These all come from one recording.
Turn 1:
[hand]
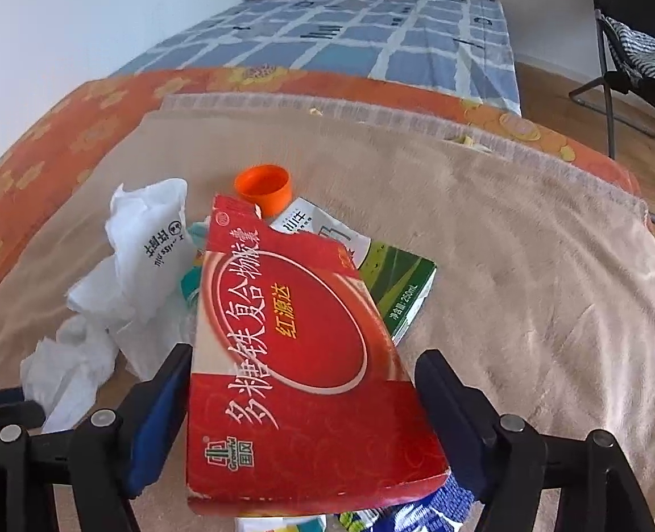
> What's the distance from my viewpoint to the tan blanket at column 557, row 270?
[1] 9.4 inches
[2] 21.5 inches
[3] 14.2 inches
1
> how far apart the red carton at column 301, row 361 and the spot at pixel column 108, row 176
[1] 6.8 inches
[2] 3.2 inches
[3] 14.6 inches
3
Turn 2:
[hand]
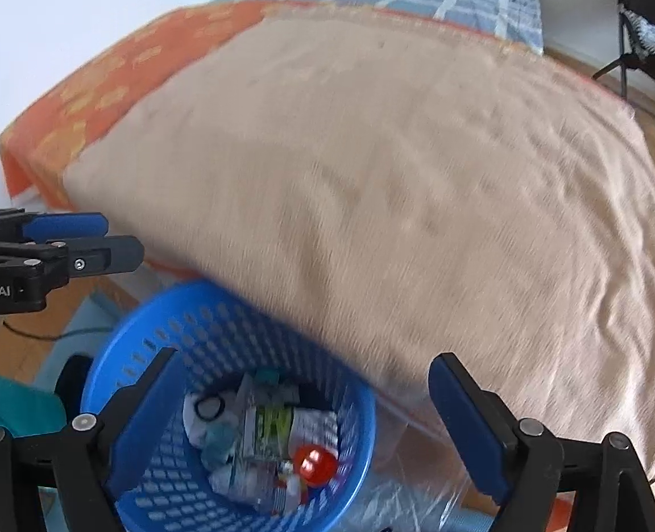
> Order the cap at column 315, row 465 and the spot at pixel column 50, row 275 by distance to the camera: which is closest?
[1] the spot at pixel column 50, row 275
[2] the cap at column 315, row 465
1
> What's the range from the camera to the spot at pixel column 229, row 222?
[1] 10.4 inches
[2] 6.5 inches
1
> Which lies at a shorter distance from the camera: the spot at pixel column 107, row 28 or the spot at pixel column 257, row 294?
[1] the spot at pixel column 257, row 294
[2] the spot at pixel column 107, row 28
1
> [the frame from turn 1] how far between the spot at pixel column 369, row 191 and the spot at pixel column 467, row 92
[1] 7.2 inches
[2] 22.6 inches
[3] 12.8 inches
3
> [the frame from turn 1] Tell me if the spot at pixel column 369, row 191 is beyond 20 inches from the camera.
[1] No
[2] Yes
1
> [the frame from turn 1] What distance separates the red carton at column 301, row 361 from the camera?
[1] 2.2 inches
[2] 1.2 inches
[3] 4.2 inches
3
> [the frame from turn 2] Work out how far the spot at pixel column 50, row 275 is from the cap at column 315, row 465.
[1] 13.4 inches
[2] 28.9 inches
1
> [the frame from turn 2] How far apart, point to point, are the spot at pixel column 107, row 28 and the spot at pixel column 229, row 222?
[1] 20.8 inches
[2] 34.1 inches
2
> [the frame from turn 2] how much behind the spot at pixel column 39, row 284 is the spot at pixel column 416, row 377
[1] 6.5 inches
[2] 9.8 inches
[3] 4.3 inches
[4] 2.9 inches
3
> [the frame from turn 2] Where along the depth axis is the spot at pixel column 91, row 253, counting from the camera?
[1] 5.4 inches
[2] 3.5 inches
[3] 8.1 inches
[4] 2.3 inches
1
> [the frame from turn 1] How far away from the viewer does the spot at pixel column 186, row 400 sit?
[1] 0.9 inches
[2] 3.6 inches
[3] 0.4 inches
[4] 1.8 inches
2
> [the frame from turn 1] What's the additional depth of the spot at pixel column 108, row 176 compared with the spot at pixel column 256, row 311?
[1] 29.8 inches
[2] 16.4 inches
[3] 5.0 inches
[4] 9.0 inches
4
